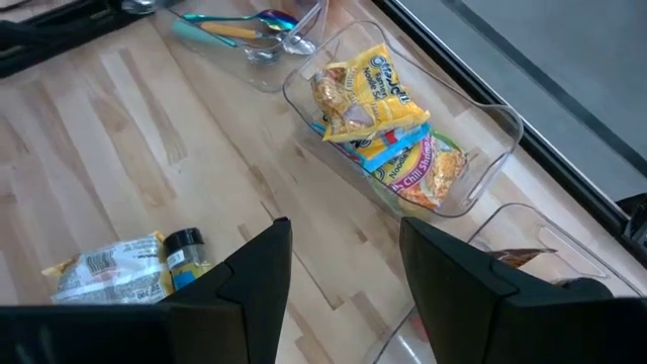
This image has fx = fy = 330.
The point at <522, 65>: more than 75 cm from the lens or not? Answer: Yes
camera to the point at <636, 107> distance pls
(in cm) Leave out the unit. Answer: 158.8
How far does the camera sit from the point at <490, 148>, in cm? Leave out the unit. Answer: 47.9
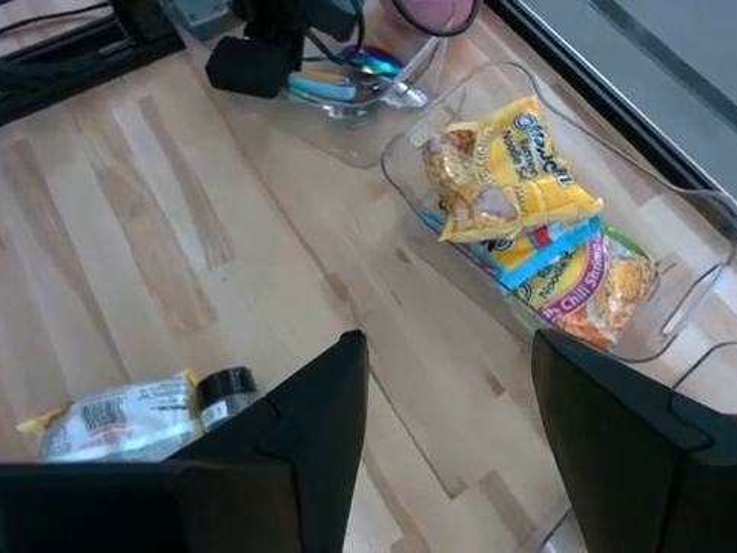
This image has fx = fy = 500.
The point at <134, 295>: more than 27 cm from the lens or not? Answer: Yes
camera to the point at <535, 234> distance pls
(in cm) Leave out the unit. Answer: 39.2
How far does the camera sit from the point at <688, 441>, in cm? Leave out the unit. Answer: 6.0
